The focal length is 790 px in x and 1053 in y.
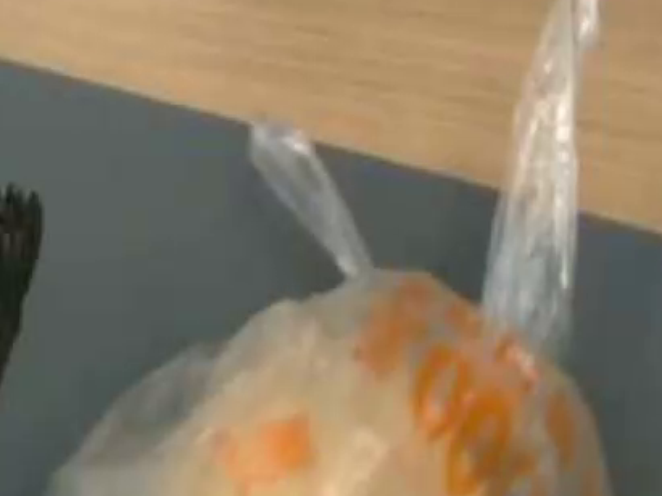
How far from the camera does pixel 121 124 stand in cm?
29.6

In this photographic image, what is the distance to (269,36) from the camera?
0.33 m

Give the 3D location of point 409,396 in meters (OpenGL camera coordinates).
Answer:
(0.013, -0.019, -0.137)

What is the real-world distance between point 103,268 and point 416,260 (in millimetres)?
100

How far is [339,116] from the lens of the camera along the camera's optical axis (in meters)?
0.29

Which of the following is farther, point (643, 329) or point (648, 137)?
point (648, 137)

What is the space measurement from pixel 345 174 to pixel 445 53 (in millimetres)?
69

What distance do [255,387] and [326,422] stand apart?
0.01m

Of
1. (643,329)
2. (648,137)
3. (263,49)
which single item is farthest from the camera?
(263,49)

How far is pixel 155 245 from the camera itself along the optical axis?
0.26 meters

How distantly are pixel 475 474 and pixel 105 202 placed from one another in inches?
6.90

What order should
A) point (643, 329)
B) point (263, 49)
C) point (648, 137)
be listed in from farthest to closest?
point (263, 49)
point (648, 137)
point (643, 329)

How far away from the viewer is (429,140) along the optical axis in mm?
278

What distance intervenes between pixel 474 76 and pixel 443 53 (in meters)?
0.02

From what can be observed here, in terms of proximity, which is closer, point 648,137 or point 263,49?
point 648,137

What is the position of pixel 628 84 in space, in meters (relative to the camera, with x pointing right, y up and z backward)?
(0.108, 0.044, -0.287)

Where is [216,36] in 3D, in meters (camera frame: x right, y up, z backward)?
(-0.049, 0.068, -0.332)

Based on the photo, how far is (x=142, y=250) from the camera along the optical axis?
25.5 centimetres

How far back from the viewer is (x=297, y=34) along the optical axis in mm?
326

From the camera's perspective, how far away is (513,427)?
0.460 ft

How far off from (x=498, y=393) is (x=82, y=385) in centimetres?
13.1

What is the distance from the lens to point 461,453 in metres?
0.14
